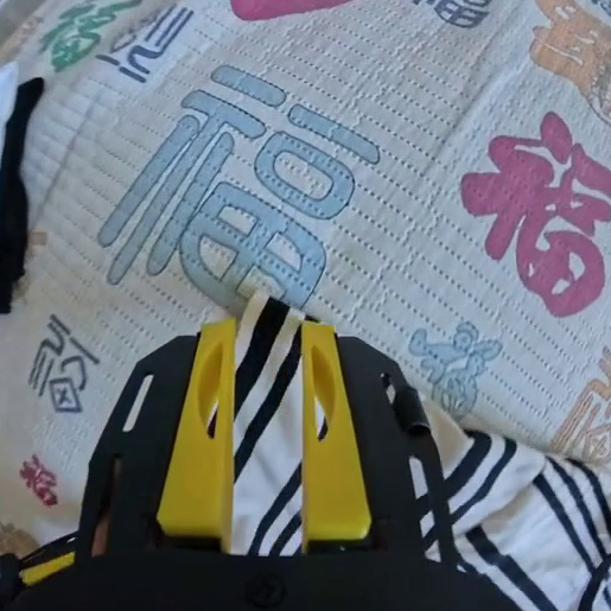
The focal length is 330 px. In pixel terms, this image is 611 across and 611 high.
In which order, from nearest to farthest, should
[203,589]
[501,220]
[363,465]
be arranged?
[203,589] < [363,465] < [501,220]

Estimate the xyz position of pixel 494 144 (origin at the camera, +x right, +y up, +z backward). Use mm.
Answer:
(107, 91, -163)

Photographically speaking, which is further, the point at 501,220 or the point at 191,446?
the point at 501,220

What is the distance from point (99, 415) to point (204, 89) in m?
0.223

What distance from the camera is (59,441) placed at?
0.191 metres

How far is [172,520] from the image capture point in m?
0.055

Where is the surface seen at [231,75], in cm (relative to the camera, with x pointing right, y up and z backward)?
(-4.2, 14.4, -18.0)

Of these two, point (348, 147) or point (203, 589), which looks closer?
point (203, 589)

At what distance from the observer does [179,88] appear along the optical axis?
0.183 m

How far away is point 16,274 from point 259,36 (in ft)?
0.791

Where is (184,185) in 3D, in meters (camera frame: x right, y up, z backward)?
(-0.069, 0.071, -0.182)

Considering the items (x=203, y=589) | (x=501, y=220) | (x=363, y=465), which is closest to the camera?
(x=203, y=589)

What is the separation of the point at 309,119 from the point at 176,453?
6.97 inches

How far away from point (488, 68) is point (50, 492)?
434mm

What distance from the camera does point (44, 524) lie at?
188 mm

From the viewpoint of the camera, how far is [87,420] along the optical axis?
0.189 metres

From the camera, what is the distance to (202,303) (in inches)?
7.12

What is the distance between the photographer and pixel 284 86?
6.91 inches

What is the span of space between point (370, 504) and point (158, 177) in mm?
200

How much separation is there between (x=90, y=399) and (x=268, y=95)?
22.3 centimetres

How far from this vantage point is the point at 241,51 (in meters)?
0.179

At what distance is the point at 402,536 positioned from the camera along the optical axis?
0.055 meters

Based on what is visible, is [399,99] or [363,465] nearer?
[363,465]
